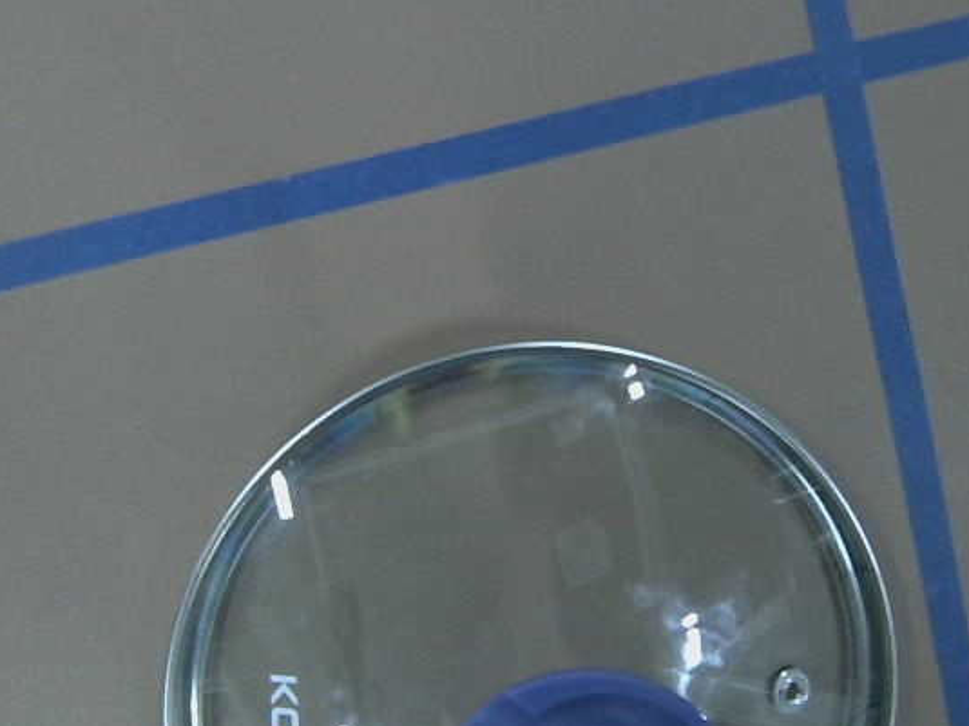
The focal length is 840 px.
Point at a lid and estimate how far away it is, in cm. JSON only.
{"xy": [508, 516], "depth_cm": 20.7}
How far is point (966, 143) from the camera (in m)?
0.21
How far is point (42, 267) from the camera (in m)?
0.19
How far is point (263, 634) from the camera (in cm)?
20.3
